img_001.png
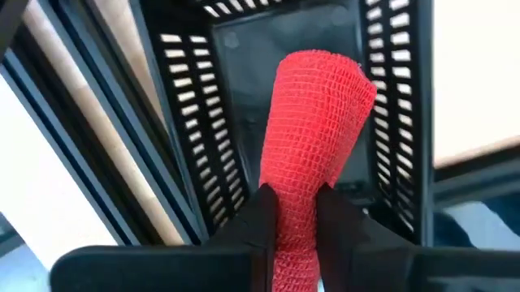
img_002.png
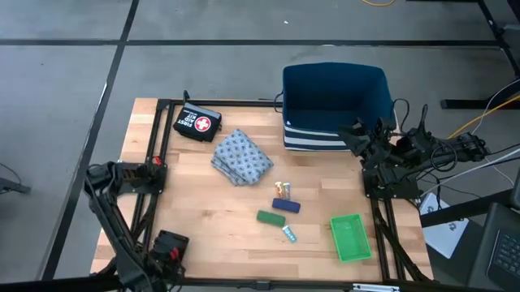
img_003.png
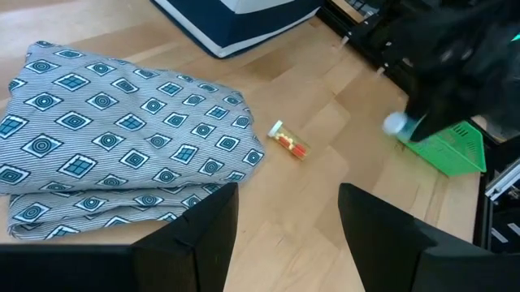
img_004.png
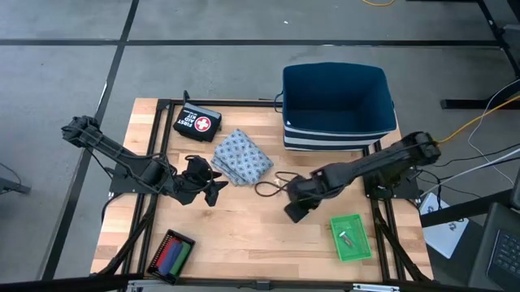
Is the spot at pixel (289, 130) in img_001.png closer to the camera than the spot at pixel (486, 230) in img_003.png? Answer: Yes
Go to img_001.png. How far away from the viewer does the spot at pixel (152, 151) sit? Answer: Approx. 17.8 centimetres
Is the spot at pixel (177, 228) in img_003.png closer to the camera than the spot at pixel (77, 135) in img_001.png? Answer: Yes
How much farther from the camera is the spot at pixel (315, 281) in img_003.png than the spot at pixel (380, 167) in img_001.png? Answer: 12.0 centimetres
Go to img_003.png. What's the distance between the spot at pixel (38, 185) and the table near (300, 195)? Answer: Approx. 26.9 centimetres
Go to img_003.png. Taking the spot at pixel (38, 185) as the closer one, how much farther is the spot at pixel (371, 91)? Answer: Approx. 35.1 centimetres
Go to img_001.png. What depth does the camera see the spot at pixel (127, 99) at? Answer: Approx. 17.0 centimetres
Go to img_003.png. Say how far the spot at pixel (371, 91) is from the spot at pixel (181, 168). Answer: Approx. 45.5 centimetres
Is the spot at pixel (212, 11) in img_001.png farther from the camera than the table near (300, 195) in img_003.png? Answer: No
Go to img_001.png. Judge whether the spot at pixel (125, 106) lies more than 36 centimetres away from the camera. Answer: No
